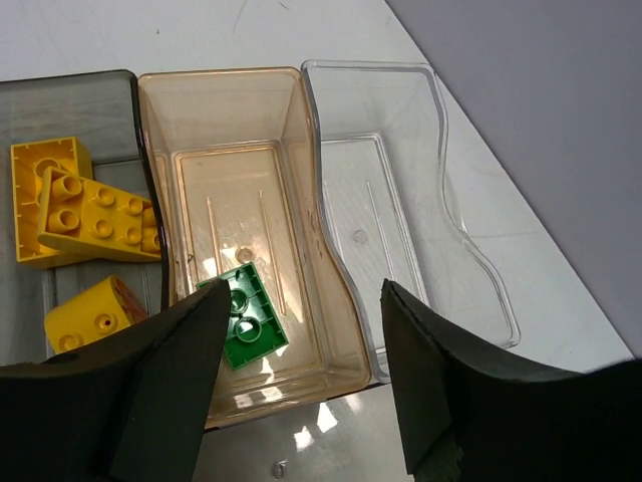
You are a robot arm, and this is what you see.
Could you estimate how much farther the green lego at [246, 319] is from the camera than the spot at pixel [169, 317]? Answer in centimeters.
10.1
What's farther from the viewpoint: the spot at pixel [416, 403] or the spot at pixel [63, 150]?
spot at pixel [63, 150]
How far is the spot at pixel [52, 56] from where the picture was taken? Answer in centimeters.
24.5
Which of these two is further from the camera: the spot at pixel [104, 411], the spot at pixel [116, 106]?
spot at pixel [116, 106]
